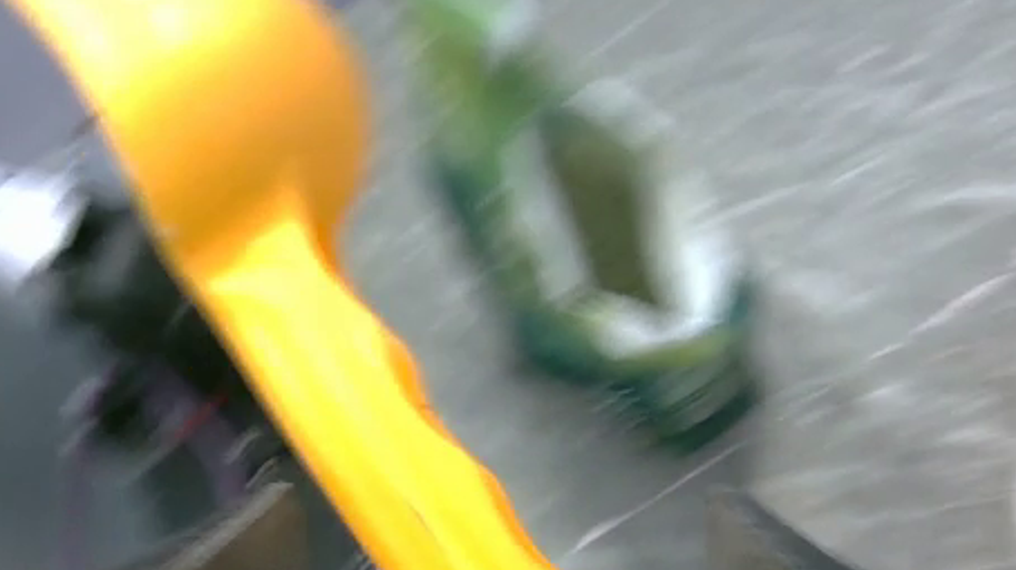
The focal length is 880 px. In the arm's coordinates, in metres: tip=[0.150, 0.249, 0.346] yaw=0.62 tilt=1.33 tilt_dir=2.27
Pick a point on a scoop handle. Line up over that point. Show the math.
Scoop handle: at (426, 515)
Going straight down, the gripper lands at: (500, 506)
Error right in the picture ≈ -0.005 m
Error up in the picture ≈ -0.006 m
Picture right, in the arm's axes = (cos(yaw), sin(yaw)) = (cos(0.62), sin(0.62)) = (0.814, 0.581)
Picture up, in the arm's axes = (-sin(yaw), cos(yaw)) = (-0.581, 0.814)
Move = error right × picture right + error up × picture up = -0.005 × (0.814, 0.581) + (-0.006) × (-0.581, 0.814) = (-0.001, -0.008) m
New position = tip + move = (0.150, 0.249) + (-0.001, -0.008) = (0.149, 0.241) m
Distance to move = √((-0.001)² + (-0.008)²) = 0.008 m
Lined up to begin with (within 0.02 m)? 0.008 < 0.02, so yes
